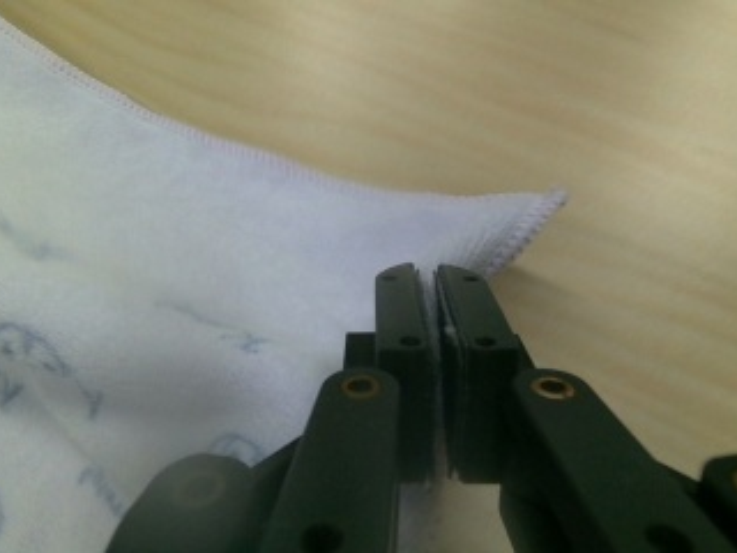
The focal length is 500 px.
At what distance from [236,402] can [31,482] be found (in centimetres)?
4.2

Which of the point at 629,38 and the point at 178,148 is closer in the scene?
the point at 178,148

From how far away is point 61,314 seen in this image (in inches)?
4.92

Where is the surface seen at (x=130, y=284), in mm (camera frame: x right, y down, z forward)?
(-67, 2, 143)

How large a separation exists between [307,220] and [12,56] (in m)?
0.14

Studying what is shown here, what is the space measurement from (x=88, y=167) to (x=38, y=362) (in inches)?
3.23

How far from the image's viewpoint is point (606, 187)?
16.7cm

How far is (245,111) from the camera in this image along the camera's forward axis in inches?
7.47

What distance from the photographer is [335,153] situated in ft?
0.58

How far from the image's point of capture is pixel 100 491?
0.328ft

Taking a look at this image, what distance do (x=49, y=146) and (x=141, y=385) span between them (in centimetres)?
11.2

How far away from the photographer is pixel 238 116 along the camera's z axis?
0.19 meters

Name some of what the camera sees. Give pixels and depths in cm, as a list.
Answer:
- towel (183, 254): 15.1 cm

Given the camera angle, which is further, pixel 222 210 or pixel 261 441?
pixel 222 210

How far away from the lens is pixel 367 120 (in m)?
0.19

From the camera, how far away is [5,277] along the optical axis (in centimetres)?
13.6

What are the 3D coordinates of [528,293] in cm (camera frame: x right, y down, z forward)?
(4.6, 0.5, 14.4)

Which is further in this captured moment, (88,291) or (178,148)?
(178,148)
